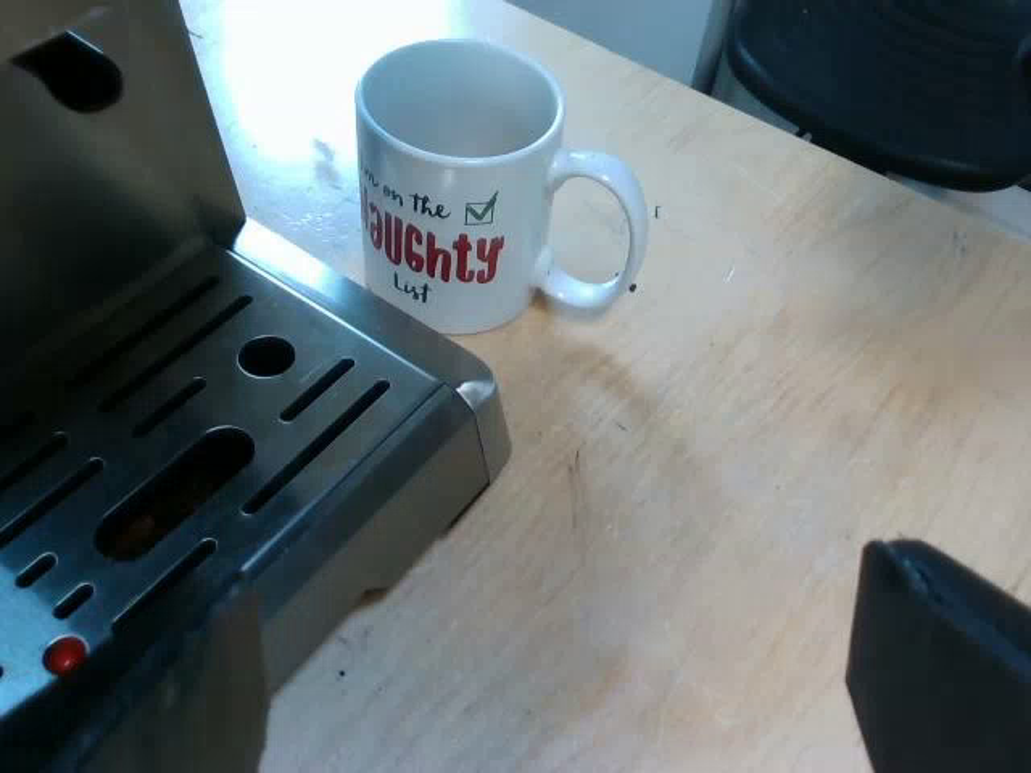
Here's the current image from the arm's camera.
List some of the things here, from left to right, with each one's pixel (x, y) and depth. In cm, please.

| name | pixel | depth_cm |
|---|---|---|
| silver espresso machine | [215, 440] | 31.5 |
| white mug | [427, 65] | 40.2 |
| black chair | [938, 92] | 96.5 |

